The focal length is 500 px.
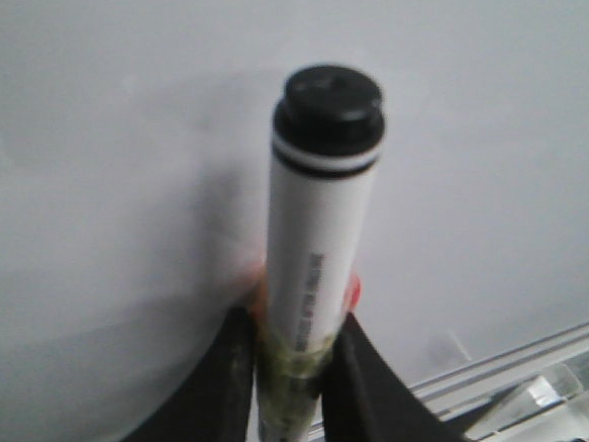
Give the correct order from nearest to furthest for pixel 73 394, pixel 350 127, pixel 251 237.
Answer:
pixel 350 127
pixel 251 237
pixel 73 394

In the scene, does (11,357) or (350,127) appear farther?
(11,357)

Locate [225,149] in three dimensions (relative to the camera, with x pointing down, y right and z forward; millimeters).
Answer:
(-12, -12, 84)

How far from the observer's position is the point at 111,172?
0.079 m

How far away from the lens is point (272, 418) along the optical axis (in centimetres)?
11.4

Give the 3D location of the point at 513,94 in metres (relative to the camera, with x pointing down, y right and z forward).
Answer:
(-0.027, 0.047, 0.106)

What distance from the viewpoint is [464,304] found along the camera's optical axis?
197mm

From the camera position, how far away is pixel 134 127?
0.074 m

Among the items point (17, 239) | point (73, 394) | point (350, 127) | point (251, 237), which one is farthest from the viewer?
point (73, 394)

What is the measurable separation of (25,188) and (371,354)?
0.213 feet

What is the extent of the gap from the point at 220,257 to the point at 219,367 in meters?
0.026

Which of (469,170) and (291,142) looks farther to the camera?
(469,170)

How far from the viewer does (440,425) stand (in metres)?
0.074

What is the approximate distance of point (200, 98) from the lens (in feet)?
0.245

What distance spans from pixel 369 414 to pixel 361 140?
1.61 inches

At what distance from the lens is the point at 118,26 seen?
6.2 cm

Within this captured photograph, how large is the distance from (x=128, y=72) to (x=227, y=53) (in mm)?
14

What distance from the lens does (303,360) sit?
0.319 feet

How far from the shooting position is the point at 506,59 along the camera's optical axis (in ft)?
0.318

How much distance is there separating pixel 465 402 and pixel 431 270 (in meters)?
0.213

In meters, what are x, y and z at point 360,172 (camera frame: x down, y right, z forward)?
(-0.007, 0.009, 0.067)

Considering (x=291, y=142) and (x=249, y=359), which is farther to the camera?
(x=249, y=359)

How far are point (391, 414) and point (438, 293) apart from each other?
0.108 metres
